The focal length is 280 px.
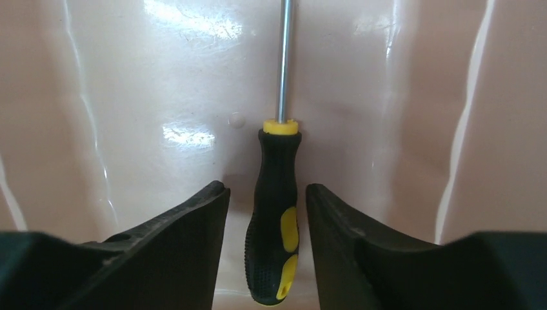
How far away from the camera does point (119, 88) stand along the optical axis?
0.444ft

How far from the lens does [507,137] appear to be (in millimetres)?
92

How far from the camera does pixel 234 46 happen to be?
129 millimetres

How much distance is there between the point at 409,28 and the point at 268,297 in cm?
14.4

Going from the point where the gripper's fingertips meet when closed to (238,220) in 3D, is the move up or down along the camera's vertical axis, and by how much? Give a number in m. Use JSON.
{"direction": "down", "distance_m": 0.020}

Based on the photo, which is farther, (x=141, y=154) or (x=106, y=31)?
(x=141, y=154)

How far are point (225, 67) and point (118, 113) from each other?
0.060m

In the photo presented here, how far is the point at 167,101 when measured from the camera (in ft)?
0.452

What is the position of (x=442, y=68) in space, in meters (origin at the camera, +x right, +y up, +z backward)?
(0.070, 0.035, -0.113)

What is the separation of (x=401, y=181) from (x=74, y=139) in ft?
0.536

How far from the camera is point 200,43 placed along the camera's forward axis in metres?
0.128

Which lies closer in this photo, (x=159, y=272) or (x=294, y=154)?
(x=159, y=272)

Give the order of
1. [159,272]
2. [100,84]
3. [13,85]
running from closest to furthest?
[159,272] → [13,85] → [100,84]

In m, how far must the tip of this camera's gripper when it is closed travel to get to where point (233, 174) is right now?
0.019

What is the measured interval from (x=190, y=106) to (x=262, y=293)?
4.00 inches

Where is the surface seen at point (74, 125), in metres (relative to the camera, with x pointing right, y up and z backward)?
(-0.096, 0.014, -0.135)

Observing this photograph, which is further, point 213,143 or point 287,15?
point 213,143

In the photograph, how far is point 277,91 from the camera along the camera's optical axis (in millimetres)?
133

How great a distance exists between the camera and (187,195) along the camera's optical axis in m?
0.155

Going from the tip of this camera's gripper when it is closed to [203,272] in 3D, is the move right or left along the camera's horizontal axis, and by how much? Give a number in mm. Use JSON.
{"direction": "left", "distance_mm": 22}

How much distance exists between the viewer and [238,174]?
0.493ft

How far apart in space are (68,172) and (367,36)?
15.7 cm

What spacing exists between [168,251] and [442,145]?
0.371 ft

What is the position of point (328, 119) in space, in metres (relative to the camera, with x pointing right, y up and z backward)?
(0.028, 0.017, -0.138)

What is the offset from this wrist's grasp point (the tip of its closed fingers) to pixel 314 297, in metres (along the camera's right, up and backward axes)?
(0.030, -0.075, -0.030)

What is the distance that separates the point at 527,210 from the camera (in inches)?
3.42

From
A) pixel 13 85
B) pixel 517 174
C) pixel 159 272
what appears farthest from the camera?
pixel 13 85
